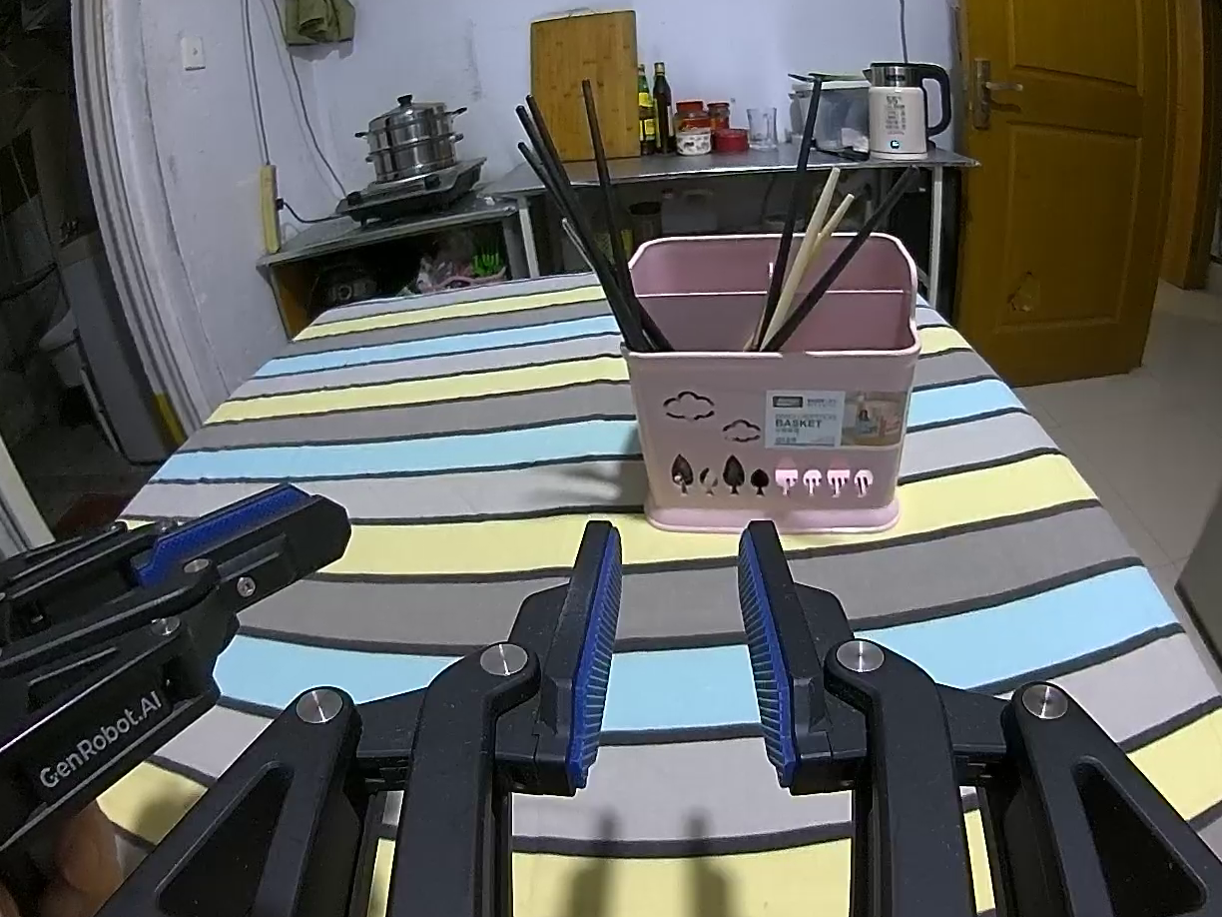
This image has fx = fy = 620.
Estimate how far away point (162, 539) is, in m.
0.120
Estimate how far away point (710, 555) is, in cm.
31.9
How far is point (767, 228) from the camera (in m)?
1.695
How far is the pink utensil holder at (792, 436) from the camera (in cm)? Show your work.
Actual size: about 13.6 cm
Opposite edges: (631, 386), (913, 382)
Size in the image = sqrt((913 - 631)^2 + (386 - 382)^2) = 282 px
Depth = focal length * actual size / size in the image = 620 * 13.6 / 282 = 29.9 cm
